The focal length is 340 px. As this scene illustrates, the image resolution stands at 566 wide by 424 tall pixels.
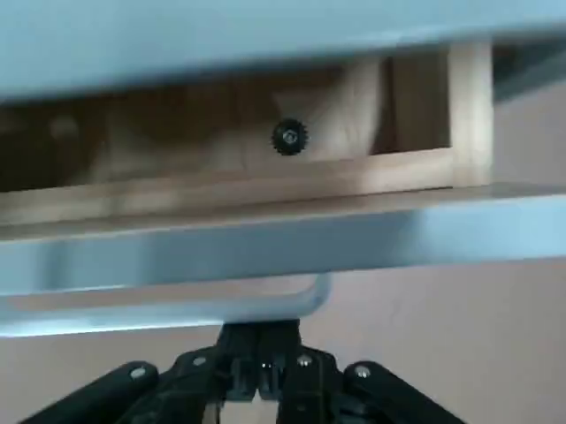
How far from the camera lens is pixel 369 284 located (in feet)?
1.326

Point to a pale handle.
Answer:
(178,305)

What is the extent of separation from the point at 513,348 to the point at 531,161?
219 millimetres

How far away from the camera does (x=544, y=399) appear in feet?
1.330

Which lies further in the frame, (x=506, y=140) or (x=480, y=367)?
(x=480, y=367)

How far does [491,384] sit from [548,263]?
0.160 metres

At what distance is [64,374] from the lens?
0.450 metres

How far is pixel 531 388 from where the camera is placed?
40.5 centimetres

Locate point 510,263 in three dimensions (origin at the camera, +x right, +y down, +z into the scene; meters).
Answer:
(0.258, 0.055, 0.389)

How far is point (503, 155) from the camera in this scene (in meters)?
0.375

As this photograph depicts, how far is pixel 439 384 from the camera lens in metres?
0.413

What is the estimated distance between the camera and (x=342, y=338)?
16.33 inches

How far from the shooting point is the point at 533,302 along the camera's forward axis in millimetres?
392

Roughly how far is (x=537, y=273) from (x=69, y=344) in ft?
1.913

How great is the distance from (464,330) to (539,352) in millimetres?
90

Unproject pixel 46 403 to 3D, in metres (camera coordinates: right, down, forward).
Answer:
(-0.323, 0.254, 0.458)

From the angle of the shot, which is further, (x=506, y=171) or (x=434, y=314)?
(x=434, y=314)
